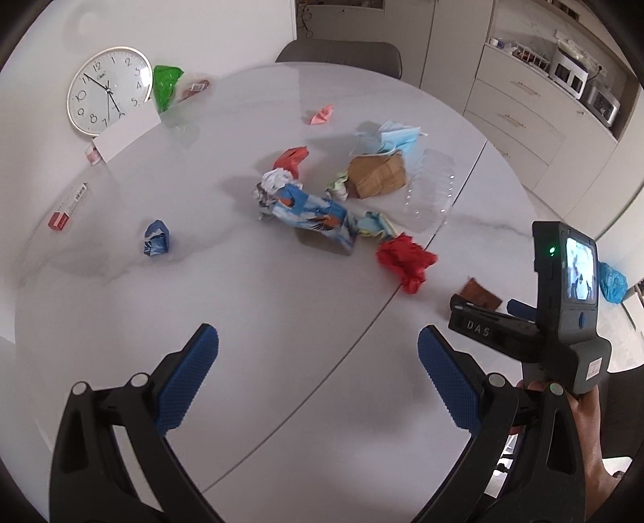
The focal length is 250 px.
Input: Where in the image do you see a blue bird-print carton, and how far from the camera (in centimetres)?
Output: I can't see the blue bird-print carton here.
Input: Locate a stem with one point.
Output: I don't see the stem anywhere in the frame.
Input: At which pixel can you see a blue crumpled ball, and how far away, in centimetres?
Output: (156, 242), 27cm
